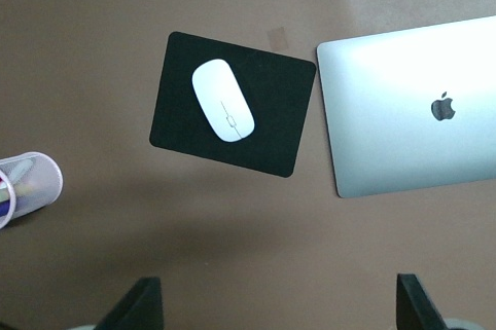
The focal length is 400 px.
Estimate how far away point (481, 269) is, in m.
0.548
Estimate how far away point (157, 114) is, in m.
0.553
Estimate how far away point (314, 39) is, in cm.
53.0
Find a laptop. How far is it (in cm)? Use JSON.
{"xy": [451, 103], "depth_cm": 52.1}
